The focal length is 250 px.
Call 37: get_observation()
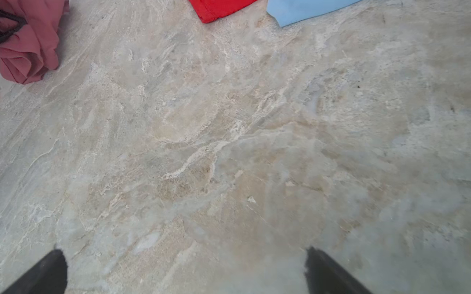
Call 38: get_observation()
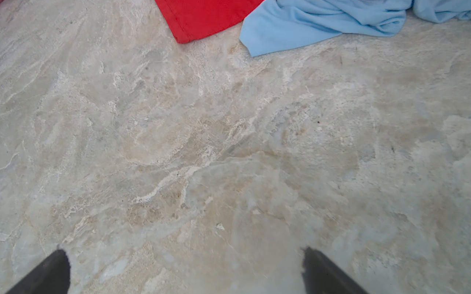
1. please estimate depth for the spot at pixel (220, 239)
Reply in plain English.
Roughly 28.2 cm.
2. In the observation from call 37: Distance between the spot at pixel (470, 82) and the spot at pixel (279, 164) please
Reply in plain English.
It's about 19.4 cm.
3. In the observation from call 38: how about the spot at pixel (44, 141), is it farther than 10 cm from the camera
yes
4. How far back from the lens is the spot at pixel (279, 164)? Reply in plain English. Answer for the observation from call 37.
28.6 cm, roughly.
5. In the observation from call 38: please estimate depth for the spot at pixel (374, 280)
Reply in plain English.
Depth: 27.1 cm.
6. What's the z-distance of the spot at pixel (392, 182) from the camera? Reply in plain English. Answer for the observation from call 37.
I'd say 26.4 cm.
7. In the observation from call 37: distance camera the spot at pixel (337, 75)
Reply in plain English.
Depth: 30.8 cm.
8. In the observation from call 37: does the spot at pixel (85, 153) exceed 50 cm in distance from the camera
no
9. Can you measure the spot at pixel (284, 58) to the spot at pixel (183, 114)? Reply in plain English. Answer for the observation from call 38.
Around 16.1 cm, point to point.
